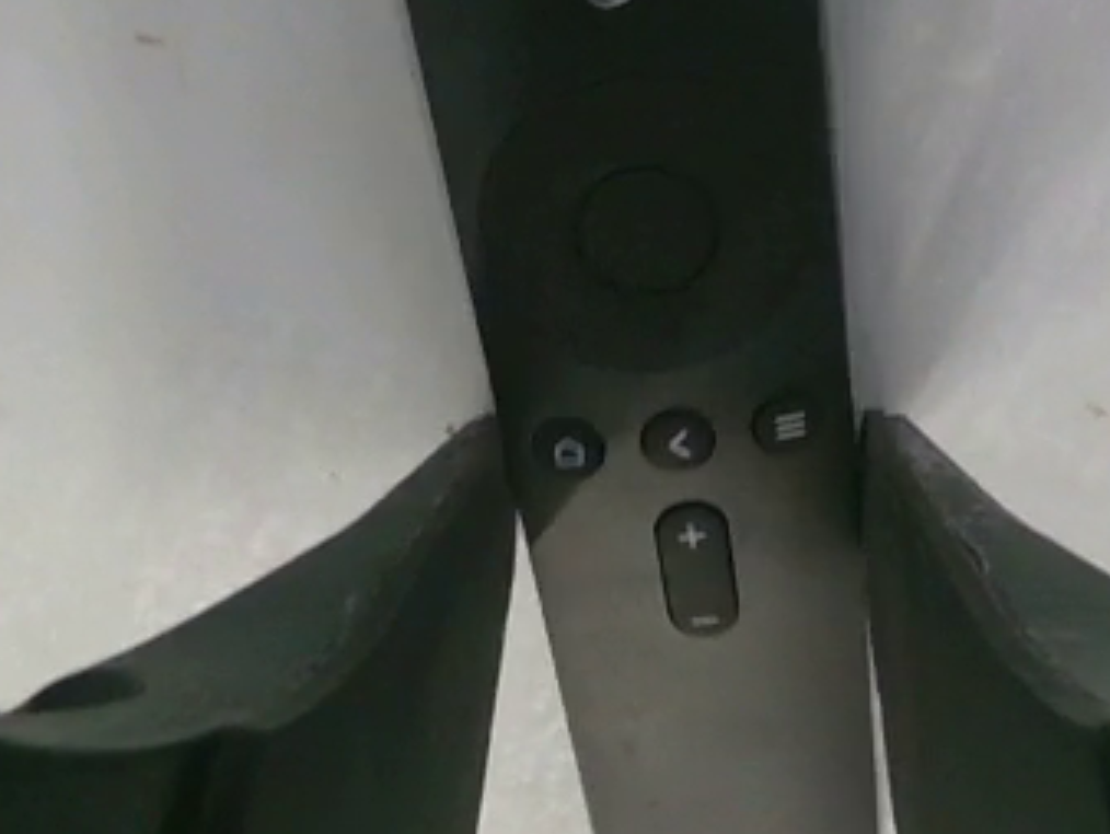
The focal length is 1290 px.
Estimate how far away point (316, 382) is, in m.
0.146
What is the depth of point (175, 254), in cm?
13.7
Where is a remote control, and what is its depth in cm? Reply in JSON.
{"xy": [638, 228], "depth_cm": 12.6}
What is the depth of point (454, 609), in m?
0.111
